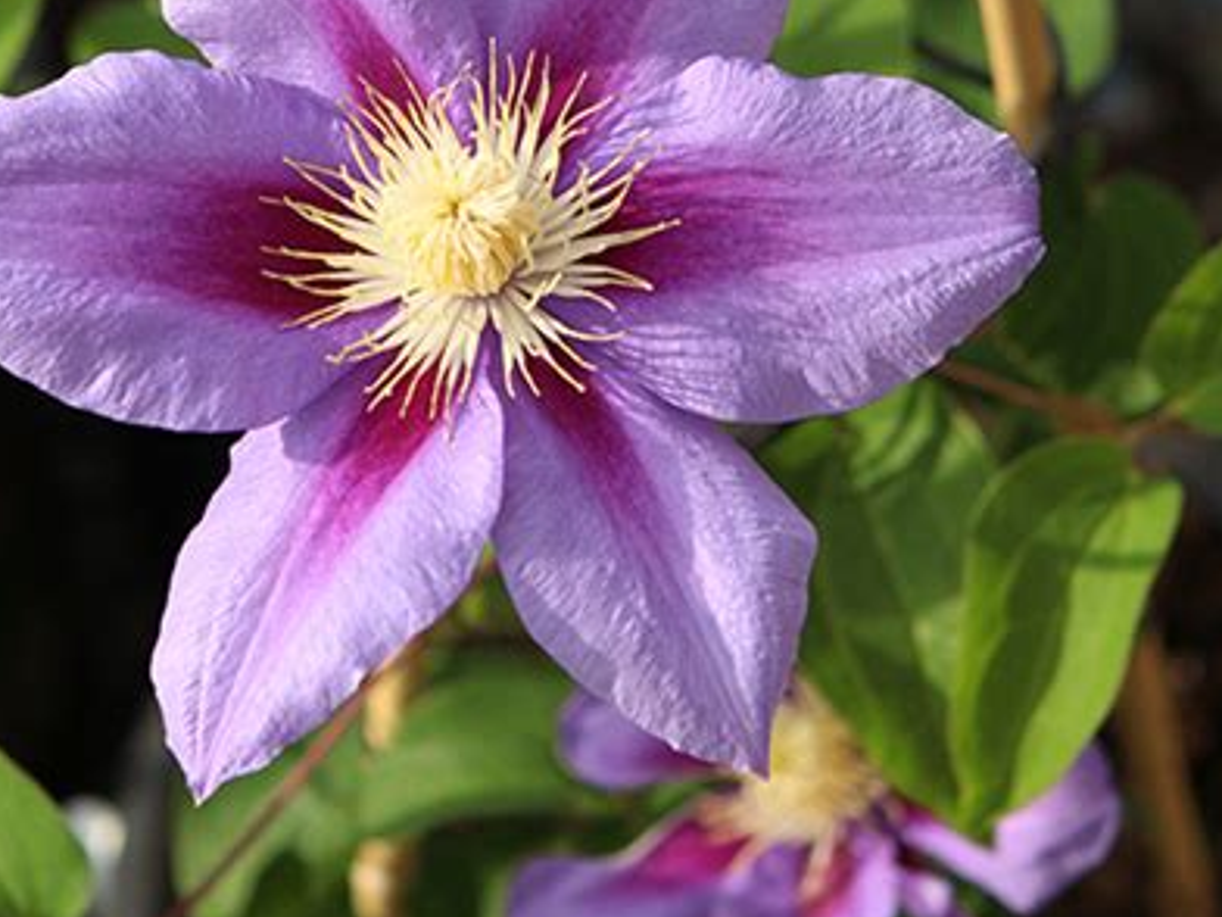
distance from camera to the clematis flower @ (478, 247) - 51.1 cm
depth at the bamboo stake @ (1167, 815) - 72.4 cm
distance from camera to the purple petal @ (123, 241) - 49.9 cm
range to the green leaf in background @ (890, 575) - 55.2 cm
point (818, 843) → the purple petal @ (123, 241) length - 18.2 cm
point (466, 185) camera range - 51.3 cm
